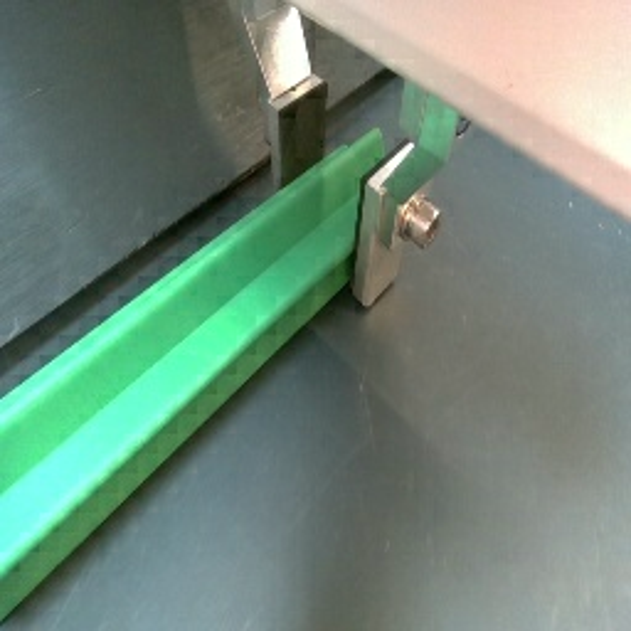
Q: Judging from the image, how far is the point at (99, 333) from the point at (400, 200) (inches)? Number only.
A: 3.7
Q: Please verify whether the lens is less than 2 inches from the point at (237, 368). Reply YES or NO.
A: NO
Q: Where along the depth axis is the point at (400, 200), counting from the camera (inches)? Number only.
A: 4.8
